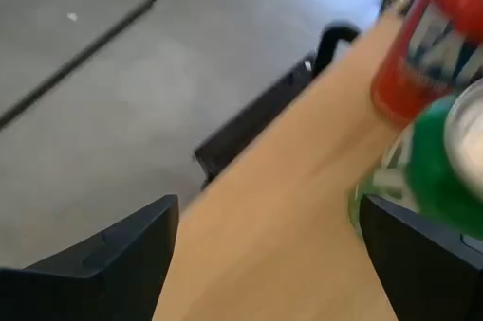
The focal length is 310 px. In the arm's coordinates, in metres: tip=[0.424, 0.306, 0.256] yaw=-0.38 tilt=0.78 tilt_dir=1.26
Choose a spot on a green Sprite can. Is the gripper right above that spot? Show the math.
Green Sprite can: at (456, 169)
Going straight down, the gripper lands at: (264, 249)
Gap right in the picture ≈ 0.077 m
Gap up in the picture ≈ 0.017 m
Picture right, in the arm's axes = (cos(yaw), sin(yaw)) = (cos(-0.38), sin(-0.38)) = (0.929, -0.371)
Picture up, in the arm's axes = (-sin(yaw), cos(yaw)) = (0.371, 0.929)
Move = gap right * picture right + gap up * picture up = 0.077 * (0.929, -0.371) + 0.017 * (0.371, 0.929) = (0.078, -0.013) m
Goal = tip + move = (0.424, 0.306) + (0.078, -0.013) = (0.502, 0.293) m
Length of the move = sqrt(0.078^2 + (-0.013)^2) = 0.079 m
Lined up (within 0.02 m)? 0.079 >= 0.02, so no
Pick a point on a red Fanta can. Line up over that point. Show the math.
Red Fanta can: at (467, 37)
Going straight down, the gripper lands at: (264, 249)
Gap right in the picture ≈ 0.102 m
Gap up in the picture ≈ 0.085 m
Picture right, in the arm's axes = (cos(yaw), sin(yaw)) = (cos(-0.38), sin(-0.38)) = (0.929, -0.371)
Picture up, in the arm's axes = (-sin(yaw), cos(yaw)) = (0.371, 0.929)
Move = gap right * picture right + gap up * picture up = 0.102 * (0.929, -0.371) + 0.085 * (0.371, 0.929) = (0.126, 0.041) m
Goal = tip + move = (0.424, 0.306) + (0.126, 0.041) = (0.550, 0.347) m
Length of the move = sqrt(0.126^2 + 0.041^2) = 0.133 m
Lined up to begin with (within 0.02 m)? 0.133 >= 0.02, so no
